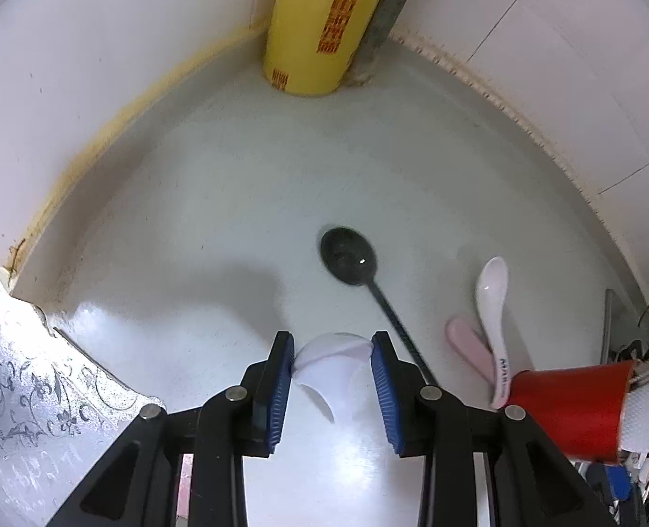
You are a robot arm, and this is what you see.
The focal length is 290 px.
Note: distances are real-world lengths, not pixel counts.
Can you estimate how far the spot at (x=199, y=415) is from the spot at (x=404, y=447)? 6.0 cm.
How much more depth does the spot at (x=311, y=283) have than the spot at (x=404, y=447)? 13.8 cm.
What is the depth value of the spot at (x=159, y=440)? 6.0 cm.
